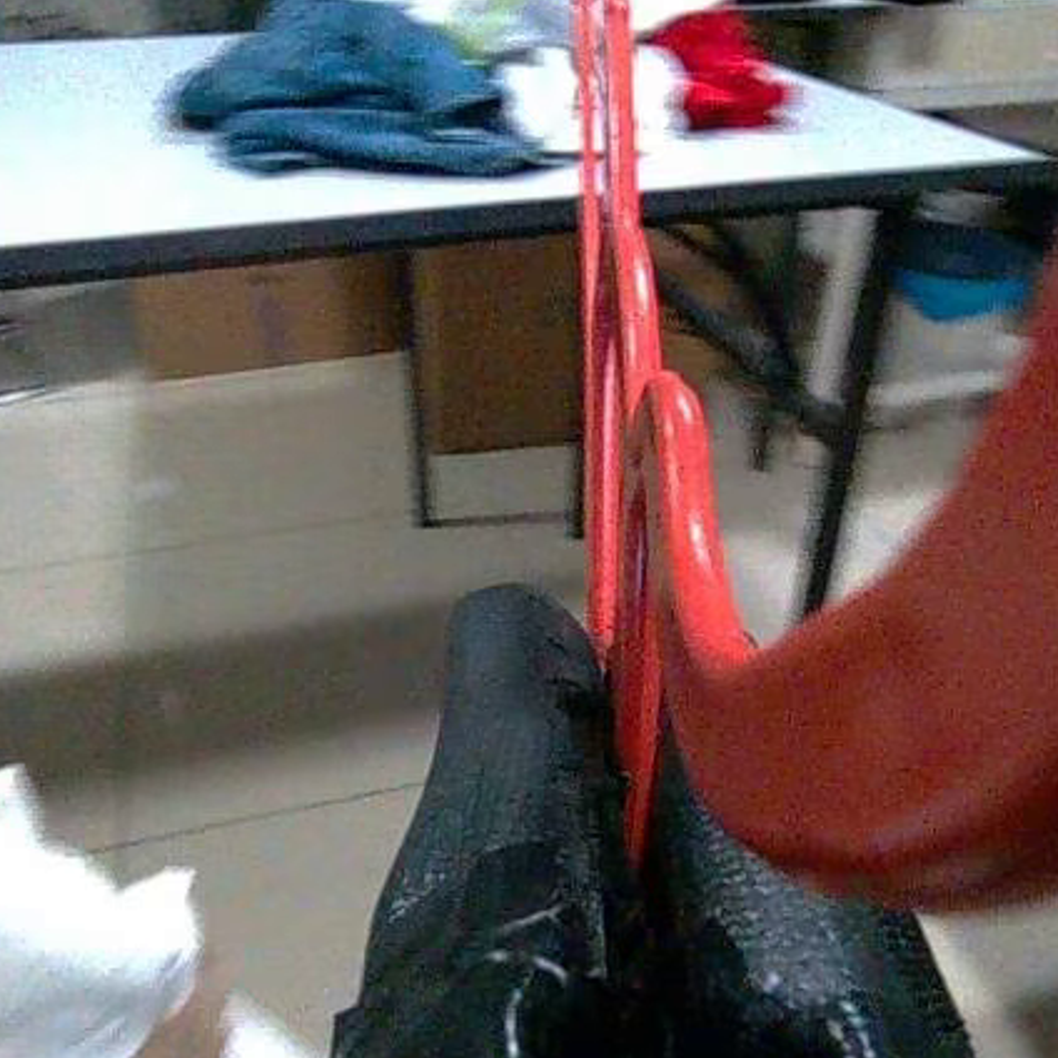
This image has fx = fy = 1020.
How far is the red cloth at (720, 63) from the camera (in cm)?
69.1
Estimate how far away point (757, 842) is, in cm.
6.2
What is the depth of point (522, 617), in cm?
9.0
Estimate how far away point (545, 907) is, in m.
0.061
